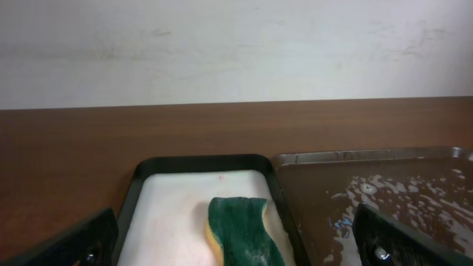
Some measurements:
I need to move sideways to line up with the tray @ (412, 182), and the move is 281 millimeters right.
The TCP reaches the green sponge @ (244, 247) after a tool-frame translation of 8 millimeters right, 133 millimeters down and 92 millimeters forward.
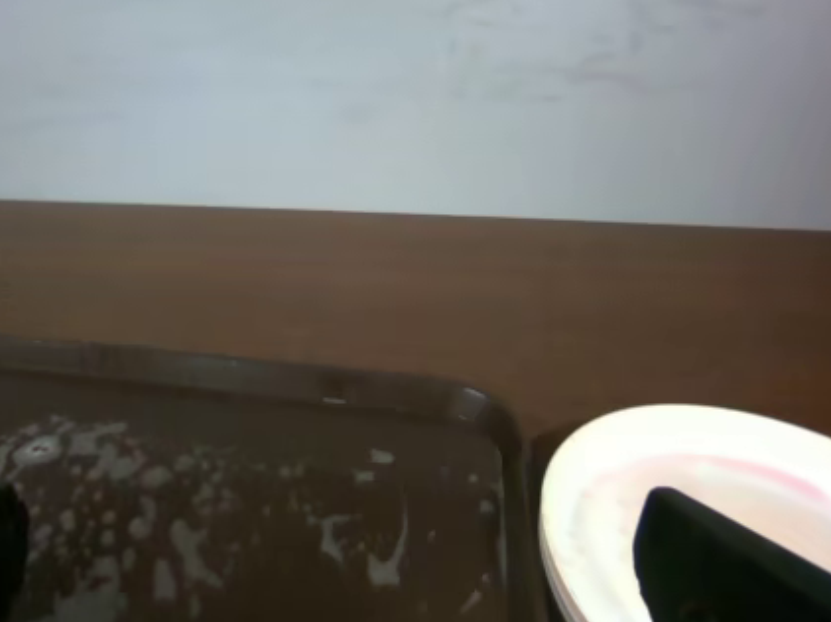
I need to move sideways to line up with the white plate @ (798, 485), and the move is 224 millimeters right.
